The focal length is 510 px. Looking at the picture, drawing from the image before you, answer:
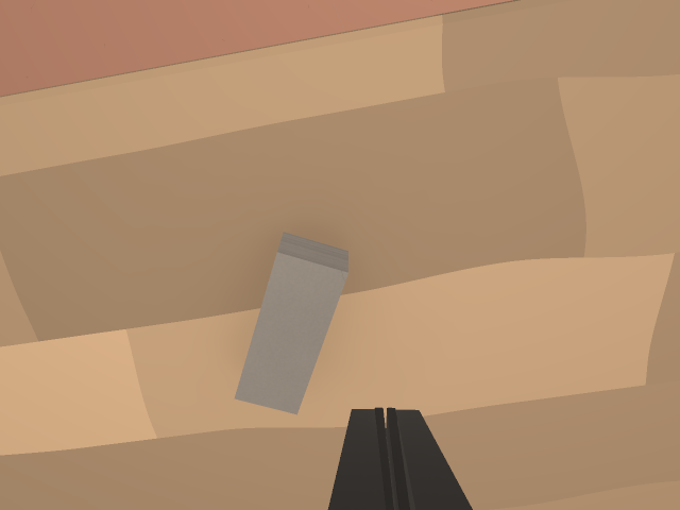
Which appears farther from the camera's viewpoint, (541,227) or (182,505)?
(182,505)

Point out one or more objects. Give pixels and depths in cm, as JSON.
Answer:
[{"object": "block", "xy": [292, 322], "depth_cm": 13.9}]

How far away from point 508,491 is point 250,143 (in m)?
0.150

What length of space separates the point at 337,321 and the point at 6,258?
9.7cm

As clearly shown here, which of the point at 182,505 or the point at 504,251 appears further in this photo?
the point at 182,505

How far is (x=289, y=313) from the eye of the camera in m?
0.138

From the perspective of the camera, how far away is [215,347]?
0.160m

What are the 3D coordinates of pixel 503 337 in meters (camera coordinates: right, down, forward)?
(0.050, 0.025, 0.157)

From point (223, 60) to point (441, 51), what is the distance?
0.175ft

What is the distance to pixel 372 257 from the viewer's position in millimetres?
146

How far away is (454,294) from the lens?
0.151 metres

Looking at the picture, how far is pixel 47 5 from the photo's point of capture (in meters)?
0.814

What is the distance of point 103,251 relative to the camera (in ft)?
0.481

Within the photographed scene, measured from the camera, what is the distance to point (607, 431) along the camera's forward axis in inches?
6.77

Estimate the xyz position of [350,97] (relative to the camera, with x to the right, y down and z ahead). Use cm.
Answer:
(0.3, -4.0, 12.8)

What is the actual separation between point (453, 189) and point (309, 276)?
4.5 cm

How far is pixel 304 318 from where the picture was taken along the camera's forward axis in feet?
0.455
